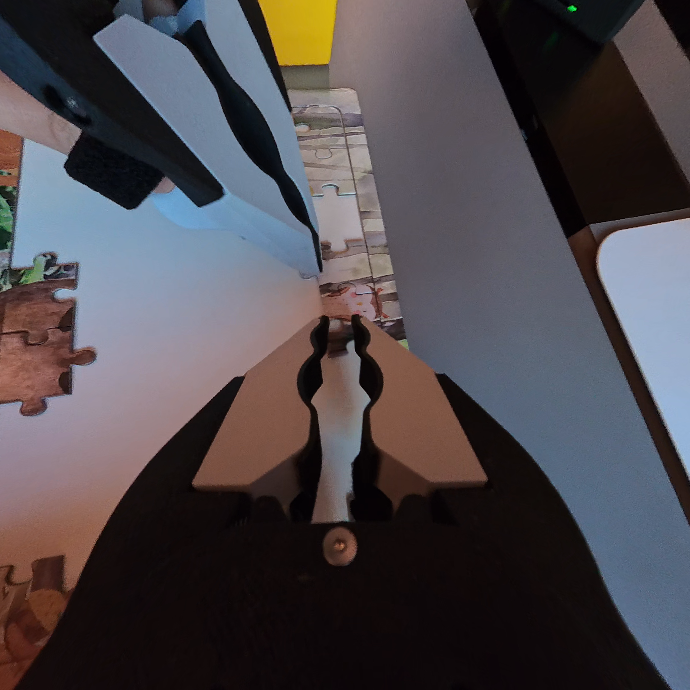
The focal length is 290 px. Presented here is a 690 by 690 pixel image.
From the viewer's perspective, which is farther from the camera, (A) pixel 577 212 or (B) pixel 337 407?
(A) pixel 577 212

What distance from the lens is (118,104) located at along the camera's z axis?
0.227 feet

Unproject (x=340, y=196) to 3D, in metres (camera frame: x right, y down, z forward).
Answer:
(-0.003, -0.092, 0.178)

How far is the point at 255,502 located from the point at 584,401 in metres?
0.187

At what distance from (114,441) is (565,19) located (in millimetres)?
428

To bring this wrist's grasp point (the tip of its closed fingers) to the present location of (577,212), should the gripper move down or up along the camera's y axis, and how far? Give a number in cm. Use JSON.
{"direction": "up", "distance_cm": 7.8}

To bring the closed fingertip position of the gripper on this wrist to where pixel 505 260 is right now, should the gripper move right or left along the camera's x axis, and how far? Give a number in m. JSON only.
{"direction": "right", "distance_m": 0.102}

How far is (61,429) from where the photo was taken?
13.4cm

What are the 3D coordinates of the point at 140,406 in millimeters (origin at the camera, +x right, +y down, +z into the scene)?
(-99, 30, 140)

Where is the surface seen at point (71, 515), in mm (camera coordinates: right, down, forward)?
(-120, 75, 127)

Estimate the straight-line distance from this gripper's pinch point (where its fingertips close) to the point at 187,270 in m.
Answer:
0.089

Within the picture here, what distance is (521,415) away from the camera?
0.160 meters

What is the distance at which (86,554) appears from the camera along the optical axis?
0.409 ft

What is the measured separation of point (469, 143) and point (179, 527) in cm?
25.3

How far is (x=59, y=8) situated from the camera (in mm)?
60

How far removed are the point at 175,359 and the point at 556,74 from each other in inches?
13.24

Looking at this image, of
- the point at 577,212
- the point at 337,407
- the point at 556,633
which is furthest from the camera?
the point at 577,212

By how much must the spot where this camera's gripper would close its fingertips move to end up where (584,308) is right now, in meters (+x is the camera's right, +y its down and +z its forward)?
(0.149, -0.010, 0.025)

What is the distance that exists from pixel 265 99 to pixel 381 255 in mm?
91

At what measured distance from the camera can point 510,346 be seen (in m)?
0.168

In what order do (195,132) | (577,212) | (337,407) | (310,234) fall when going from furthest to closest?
(577,212), (337,407), (310,234), (195,132)

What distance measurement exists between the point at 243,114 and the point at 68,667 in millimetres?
150

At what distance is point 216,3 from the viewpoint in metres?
0.094

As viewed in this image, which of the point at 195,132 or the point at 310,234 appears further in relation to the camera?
the point at 310,234

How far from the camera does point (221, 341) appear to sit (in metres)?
0.151

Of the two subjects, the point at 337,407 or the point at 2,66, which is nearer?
the point at 2,66

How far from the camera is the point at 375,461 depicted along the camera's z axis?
0.233ft
